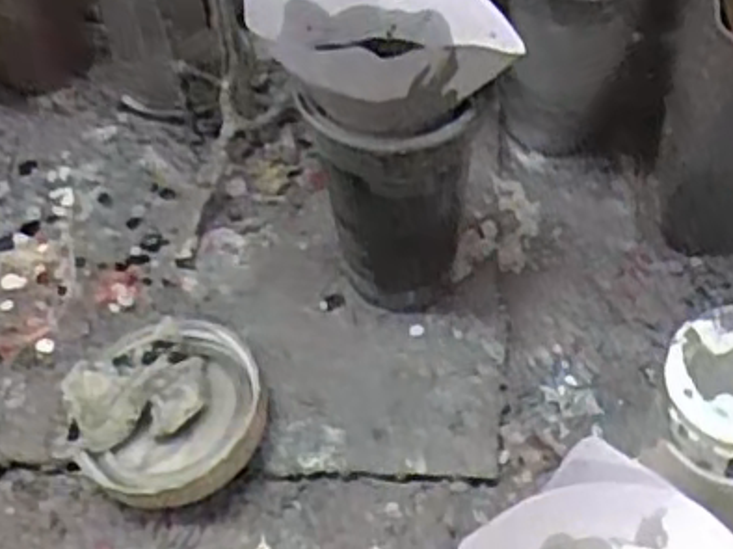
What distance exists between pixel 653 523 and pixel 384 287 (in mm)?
219

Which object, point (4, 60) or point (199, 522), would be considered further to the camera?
point (4, 60)

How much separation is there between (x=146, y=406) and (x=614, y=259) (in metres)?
0.27

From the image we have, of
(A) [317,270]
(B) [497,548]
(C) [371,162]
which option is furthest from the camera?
(A) [317,270]

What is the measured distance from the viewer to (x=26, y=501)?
57.9 centimetres

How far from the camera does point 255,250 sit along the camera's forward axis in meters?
0.64

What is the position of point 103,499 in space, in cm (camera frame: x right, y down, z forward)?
(-13.6, 11.7, 57.4)

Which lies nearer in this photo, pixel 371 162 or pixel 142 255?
pixel 371 162

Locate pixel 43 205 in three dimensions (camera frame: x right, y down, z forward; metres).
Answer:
(-0.191, -0.041, 0.658)

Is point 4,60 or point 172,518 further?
point 4,60

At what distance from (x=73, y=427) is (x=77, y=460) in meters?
0.02

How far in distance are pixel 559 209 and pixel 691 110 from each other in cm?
12.3

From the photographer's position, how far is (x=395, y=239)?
0.55m

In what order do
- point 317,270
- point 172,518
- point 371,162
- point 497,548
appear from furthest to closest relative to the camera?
point 317,270 → point 172,518 → point 371,162 → point 497,548

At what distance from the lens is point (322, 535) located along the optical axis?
1.847ft

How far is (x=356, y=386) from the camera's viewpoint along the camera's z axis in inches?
23.20

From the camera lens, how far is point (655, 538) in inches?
16.73

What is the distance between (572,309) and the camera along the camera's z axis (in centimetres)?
61.2

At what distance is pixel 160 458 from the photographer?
0.55m

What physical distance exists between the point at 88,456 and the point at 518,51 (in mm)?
291

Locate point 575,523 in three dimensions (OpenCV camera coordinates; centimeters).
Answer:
(8.1, 9.7, 42.0)

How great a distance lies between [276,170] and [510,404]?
7.84 inches

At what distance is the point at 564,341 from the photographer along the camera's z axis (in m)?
0.61
